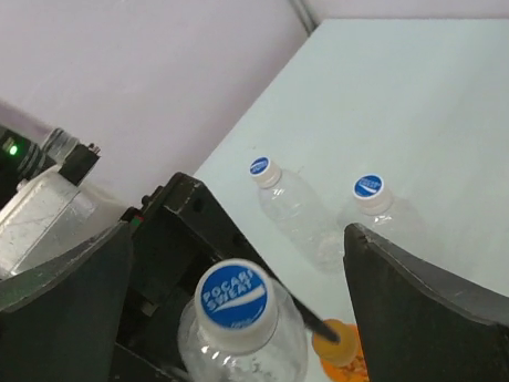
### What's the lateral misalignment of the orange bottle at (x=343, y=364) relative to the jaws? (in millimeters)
100 millimeters to the right to line up with the orange bottle at (x=343, y=364).

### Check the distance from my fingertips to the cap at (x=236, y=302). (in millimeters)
It's 28 millimeters.

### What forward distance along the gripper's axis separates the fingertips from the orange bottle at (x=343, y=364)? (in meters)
Estimated 0.044 meters.

